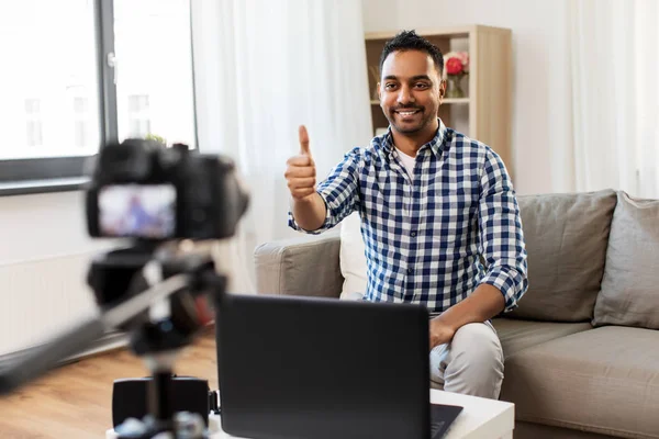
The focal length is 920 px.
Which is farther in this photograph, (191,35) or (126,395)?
(191,35)

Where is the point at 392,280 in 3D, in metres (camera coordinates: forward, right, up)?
(2.28, 0.16, -0.15)

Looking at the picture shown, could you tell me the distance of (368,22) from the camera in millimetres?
4699

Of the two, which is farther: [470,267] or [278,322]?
[470,267]

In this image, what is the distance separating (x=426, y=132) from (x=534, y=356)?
2.00 feet

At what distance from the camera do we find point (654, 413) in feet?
6.59

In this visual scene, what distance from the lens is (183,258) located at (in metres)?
0.60

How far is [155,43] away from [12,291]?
4.11 feet

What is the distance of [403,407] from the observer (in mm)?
1430

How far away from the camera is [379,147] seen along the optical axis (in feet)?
7.74

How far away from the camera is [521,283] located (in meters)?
2.18

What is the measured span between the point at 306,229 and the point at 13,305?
156 cm

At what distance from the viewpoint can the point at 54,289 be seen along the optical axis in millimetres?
3438

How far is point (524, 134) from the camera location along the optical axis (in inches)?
168

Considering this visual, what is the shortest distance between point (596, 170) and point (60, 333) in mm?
3566

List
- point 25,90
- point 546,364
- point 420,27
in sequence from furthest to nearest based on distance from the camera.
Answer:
point 420,27 → point 25,90 → point 546,364

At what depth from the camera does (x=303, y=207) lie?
6.98 ft

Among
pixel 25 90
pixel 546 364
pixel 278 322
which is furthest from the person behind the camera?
pixel 25 90

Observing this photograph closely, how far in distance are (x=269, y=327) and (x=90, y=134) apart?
2515mm

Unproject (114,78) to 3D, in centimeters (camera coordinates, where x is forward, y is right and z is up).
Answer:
(376, -88, 58)

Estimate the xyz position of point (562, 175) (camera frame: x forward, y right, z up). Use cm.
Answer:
(399, 101, 19)

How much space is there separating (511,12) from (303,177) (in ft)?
8.71
